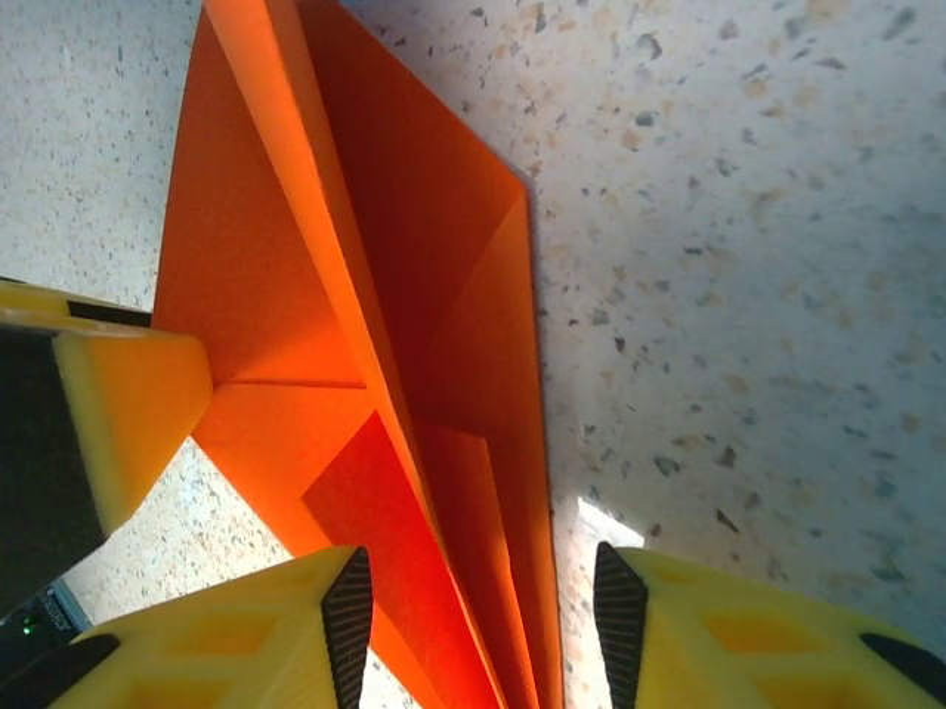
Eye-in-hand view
Right now, the paper near <296, 296> is 3.0 in from the gripper tips.
